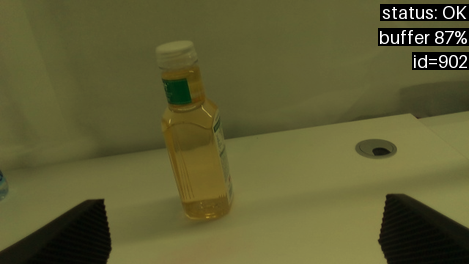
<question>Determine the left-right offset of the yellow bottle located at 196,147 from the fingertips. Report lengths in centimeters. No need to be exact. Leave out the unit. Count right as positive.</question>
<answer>-5</answer>
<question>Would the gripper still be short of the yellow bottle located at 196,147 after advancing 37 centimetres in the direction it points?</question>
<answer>Nope</answer>
